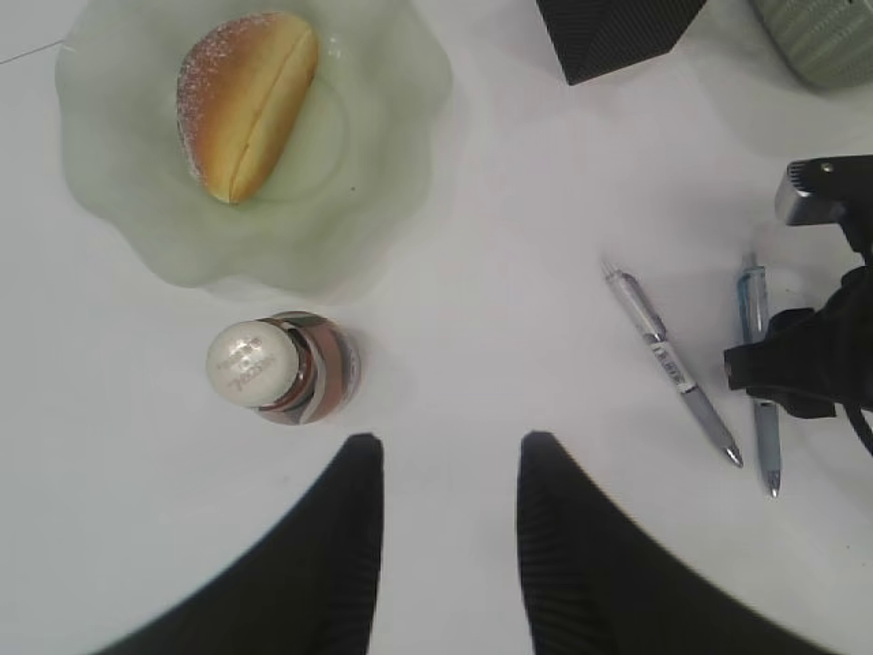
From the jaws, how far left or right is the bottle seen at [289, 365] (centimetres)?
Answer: 5.9 centimetres left
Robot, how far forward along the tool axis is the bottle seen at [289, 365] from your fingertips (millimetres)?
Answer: 127 millimetres
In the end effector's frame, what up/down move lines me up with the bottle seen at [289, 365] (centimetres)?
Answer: 3.9 centimetres down
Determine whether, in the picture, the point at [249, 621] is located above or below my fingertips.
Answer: below
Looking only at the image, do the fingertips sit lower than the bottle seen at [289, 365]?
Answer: yes
